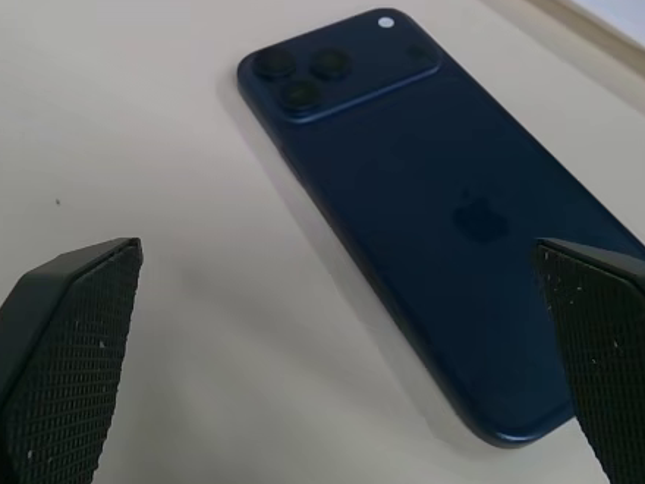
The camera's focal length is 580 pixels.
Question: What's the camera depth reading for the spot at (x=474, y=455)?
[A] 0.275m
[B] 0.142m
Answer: [B] 0.142m

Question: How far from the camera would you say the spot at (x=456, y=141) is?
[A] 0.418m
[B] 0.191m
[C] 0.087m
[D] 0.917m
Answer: [B] 0.191m

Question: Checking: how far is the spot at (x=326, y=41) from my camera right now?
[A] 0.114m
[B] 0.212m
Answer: [B] 0.212m

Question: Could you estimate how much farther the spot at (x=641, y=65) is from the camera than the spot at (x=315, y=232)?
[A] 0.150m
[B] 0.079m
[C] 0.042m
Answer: [C] 0.042m

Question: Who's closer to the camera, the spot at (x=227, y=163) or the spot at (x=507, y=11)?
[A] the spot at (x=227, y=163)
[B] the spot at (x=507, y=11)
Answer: [A] the spot at (x=227, y=163)

